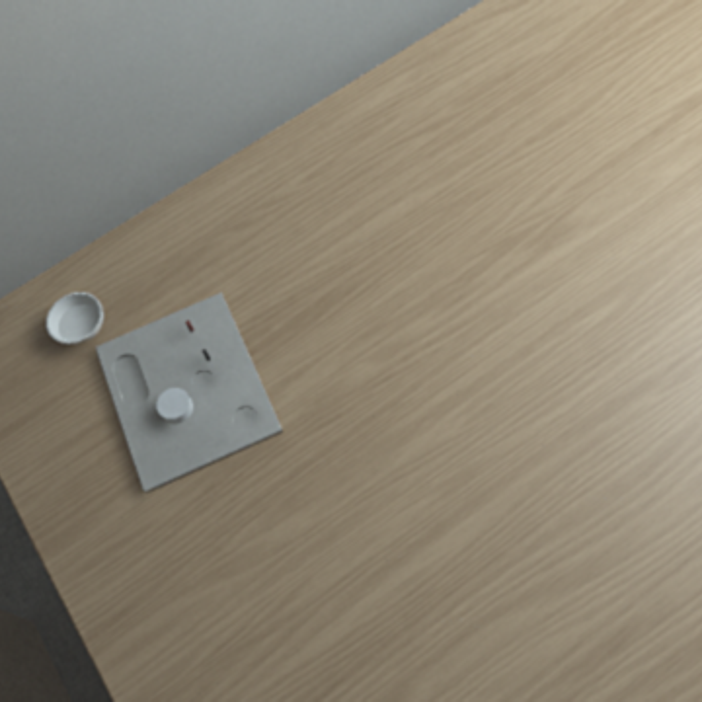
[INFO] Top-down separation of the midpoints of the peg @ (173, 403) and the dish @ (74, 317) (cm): 16.3
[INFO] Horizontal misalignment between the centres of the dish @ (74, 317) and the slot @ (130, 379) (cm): 10.1
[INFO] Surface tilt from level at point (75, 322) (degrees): 0
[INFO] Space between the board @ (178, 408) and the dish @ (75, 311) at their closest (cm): 1.2
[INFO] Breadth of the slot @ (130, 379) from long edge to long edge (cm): 3.0
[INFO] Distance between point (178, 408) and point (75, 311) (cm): 18.9
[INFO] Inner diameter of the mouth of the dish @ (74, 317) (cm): 5.9
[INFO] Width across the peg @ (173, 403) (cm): 3.4
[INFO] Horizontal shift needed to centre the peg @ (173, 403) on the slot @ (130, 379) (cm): 6.4
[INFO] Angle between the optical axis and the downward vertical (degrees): 27
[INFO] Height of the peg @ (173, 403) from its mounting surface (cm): 1.4
